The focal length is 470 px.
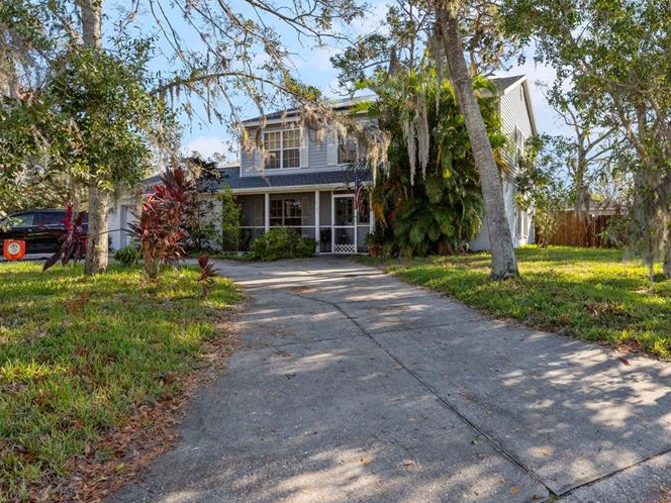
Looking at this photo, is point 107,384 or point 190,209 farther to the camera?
point 190,209

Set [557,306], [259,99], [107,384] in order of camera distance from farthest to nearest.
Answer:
[259,99] > [557,306] > [107,384]

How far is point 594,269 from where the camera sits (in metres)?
9.62

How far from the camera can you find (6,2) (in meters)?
4.28

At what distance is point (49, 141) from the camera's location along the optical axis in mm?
4841

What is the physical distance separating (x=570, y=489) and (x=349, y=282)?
23.7 feet

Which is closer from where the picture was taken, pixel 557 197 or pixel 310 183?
pixel 557 197

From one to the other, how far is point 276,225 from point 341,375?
1509 centimetres

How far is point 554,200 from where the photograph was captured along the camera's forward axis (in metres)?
13.4

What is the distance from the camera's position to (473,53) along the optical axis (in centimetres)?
1079

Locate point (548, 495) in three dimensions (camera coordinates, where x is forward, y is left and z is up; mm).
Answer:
(2306, -1067, -1212)

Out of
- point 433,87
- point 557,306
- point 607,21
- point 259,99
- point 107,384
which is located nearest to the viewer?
point 107,384

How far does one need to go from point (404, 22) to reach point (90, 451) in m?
9.55

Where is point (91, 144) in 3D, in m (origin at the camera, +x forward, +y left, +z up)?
(5.13, 2.44, 1.10)

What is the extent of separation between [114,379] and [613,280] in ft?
25.8

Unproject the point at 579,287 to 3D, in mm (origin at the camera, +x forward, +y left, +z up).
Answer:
(7168, -3933, -577)

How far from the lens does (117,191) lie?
21.5 feet

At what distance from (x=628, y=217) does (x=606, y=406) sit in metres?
5.74

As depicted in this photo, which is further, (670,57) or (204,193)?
(204,193)

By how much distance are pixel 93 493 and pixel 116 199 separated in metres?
5.22

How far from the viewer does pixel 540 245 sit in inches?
709

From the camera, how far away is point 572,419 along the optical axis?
10.2ft

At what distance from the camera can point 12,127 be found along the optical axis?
14.7 ft
